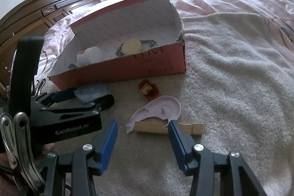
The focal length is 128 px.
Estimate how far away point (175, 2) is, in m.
0.36
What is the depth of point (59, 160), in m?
0.06
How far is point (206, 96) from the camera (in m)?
0.14
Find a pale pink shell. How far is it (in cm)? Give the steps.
Position in the image: (160, 109)
Endpoints: (130, 118), (180, 105)
Apparent size = √((180 − 130)² + (118 − 105)²) = 52 px
True size ≈ 6.3 cm
Distance from the camera = focal length × true size ÷ apparent size = 128 × 6.3 ÷ 52 = 15.5 cm
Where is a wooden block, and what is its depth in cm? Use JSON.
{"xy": [151, 128], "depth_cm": 13.5}
